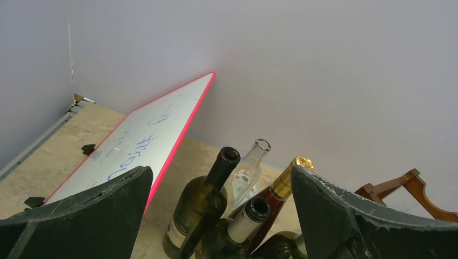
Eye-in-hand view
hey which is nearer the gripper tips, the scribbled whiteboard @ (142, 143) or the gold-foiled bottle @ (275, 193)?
the gold-foiled bottle

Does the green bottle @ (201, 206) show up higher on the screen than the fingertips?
no

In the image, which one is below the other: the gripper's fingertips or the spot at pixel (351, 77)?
the gripper's fingertips

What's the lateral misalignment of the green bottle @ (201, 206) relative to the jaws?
3.9 centimetres to the left

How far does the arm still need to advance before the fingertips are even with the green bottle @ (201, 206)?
6.9 centimetres

